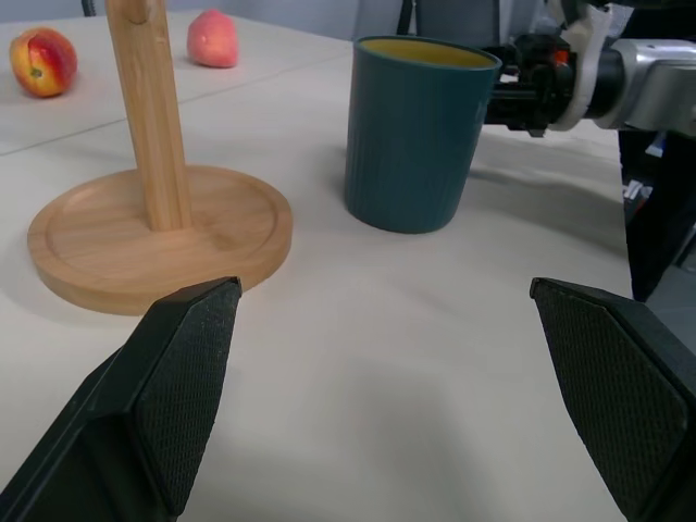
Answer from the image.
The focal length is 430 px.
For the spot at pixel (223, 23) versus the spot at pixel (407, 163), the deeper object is the spot at pixel (223, 23).
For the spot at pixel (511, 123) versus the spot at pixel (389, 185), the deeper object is the spot at pixel (511, 123).
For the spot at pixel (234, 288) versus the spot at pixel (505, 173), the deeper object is the spot at pixel (505, 173).
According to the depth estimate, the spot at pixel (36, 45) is 359 mm from the camera.
